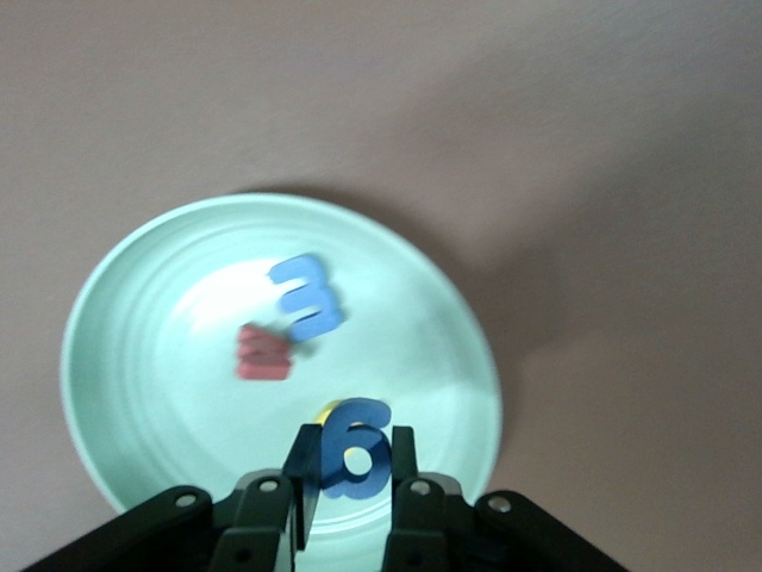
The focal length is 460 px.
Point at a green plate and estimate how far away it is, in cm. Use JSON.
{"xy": [162, 416], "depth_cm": 23.8}
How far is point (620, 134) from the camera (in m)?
0.189
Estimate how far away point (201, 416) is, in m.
0.238
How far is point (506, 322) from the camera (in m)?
0.214
